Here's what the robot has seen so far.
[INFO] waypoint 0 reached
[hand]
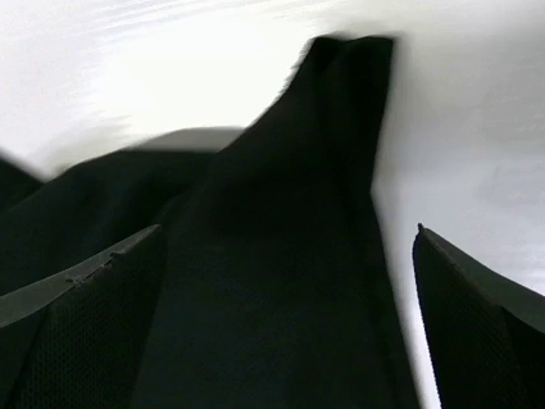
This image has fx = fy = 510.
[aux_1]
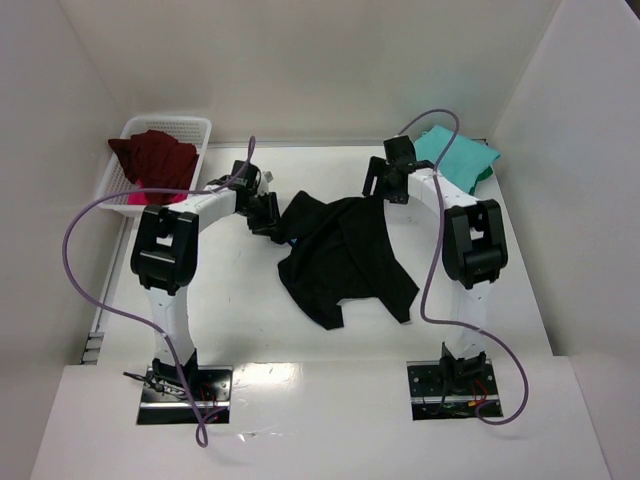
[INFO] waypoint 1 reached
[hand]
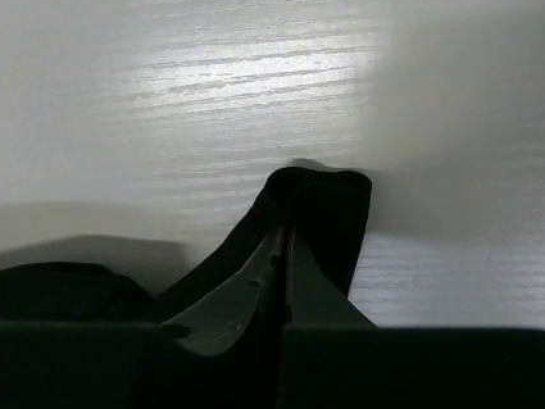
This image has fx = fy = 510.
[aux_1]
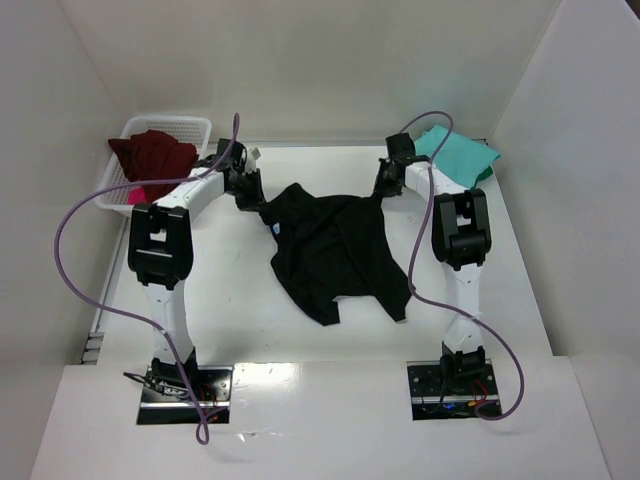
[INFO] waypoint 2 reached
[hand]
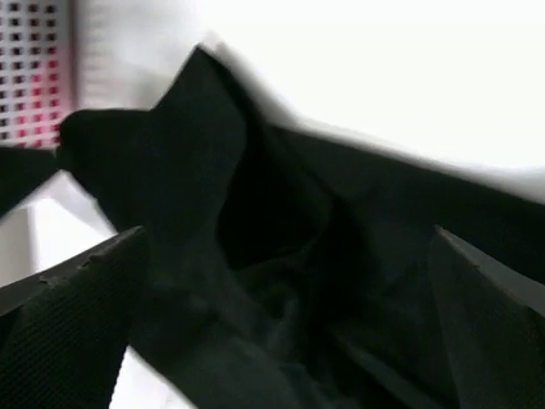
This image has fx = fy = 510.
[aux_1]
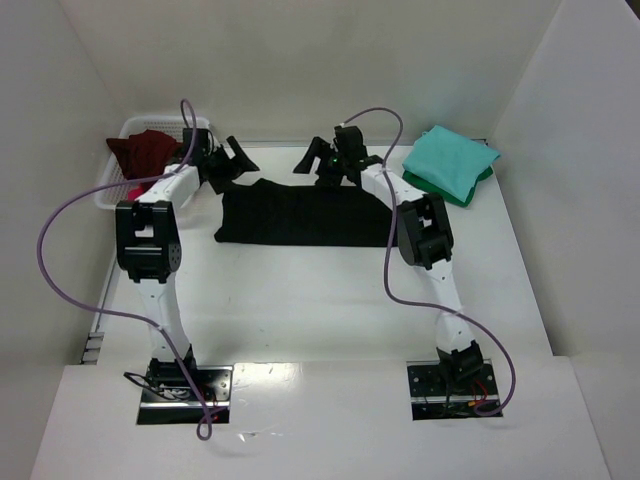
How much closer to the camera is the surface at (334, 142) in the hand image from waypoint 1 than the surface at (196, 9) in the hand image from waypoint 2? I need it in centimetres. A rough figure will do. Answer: 13
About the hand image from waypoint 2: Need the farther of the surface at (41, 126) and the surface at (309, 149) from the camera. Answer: surface at (41, 126)
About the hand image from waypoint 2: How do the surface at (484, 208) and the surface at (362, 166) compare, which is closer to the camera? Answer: surface at (484, 208)
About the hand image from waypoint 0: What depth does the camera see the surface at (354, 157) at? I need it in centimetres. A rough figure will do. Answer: 18
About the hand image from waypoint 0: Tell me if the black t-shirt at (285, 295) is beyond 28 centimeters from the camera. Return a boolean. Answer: false
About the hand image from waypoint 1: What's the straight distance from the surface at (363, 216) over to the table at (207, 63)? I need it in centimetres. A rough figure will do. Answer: 6
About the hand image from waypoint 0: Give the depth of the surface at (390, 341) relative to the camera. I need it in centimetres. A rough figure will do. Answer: 21
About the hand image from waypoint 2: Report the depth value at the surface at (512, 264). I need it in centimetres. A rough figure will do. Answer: 16
